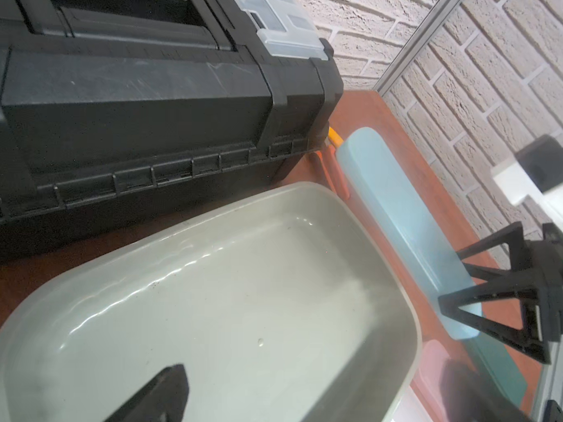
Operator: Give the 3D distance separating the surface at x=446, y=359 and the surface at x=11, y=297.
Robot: 51.3 cm.
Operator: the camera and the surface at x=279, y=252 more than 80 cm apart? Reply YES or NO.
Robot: NO.
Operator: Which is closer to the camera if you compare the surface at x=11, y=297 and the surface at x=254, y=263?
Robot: The surface at x=11, y=297.
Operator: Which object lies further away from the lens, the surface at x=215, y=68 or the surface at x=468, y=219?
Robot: The surface at x=468, y=219.
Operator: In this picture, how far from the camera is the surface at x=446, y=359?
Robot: 39.0 cm.
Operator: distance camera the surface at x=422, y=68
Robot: 67.8 cm.
